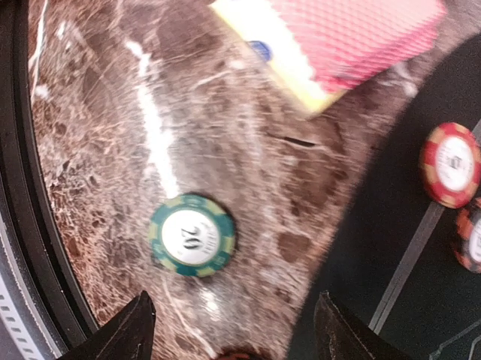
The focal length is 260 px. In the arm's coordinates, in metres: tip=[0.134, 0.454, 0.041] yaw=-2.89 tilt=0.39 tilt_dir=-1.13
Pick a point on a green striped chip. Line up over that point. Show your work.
Green striped chip: pixel (192, 235)
Spot straight below the gripper: (238, 282)
Error right in the picture ~ -0.021 m
Error up in the picture ~ 0.026 m
Picture right, in the arm's axes = (cos(yaw), sin(yaw)) = (cos(-2.89), sin(-2.89)) = (-0.969, -0.249)
Picture up, in the arm's axes = (-sin(yaw), cos(yaw)) = (0.249, -0.969)
Move = error right * picture right + error up * picture up = -0.021 * (-0.969, -0.249) + 0.026 * (0.249, -0.969) = (0.027, -0.020) m
New position = tip + move = (0.134, 0.454) + (0.027, -0.020) = (0.161, 0.434) m
Length of the move = sqrt(0.027**2 + (-0.020)**2) = 0.034 m
Lined up before the move (within 0.02 m)? 0.034 >= 0.02, so no
